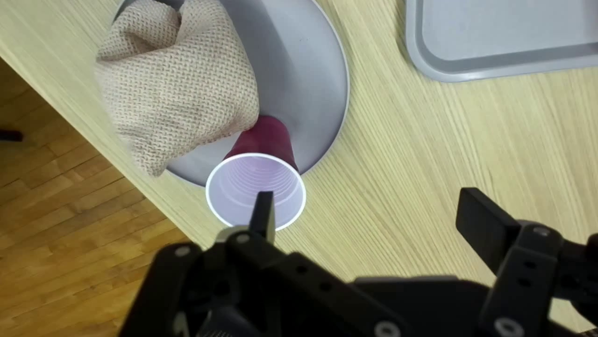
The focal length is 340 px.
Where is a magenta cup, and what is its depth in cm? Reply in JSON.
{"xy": [239, 174], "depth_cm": 37.1}
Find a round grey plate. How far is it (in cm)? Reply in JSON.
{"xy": [285, 29], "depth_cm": 35.3}
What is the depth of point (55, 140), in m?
1.23
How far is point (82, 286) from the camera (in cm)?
161.1
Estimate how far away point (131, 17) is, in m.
0.33
